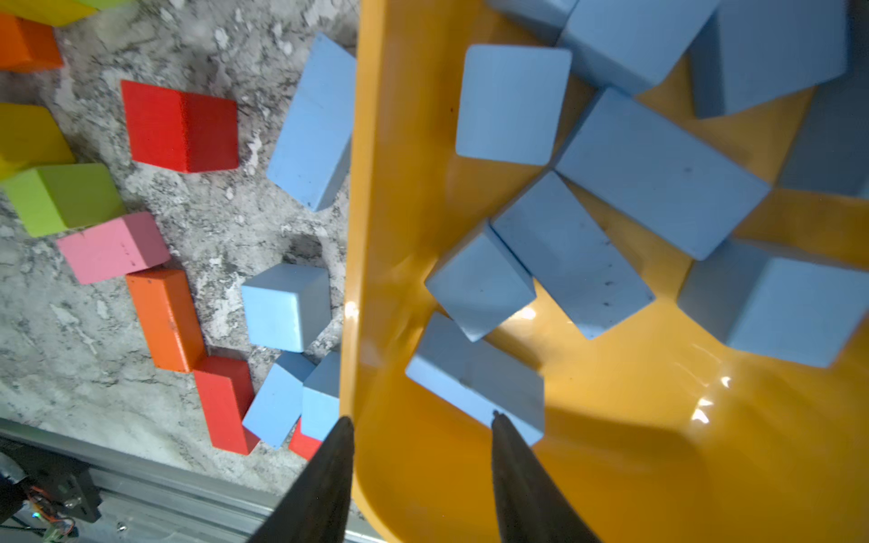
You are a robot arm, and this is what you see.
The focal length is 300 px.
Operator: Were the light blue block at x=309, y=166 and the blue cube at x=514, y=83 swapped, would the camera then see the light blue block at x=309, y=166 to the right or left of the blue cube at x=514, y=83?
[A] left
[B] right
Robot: [B] right
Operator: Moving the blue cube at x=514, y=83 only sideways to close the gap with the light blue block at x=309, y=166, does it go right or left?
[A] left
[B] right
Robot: [A] left
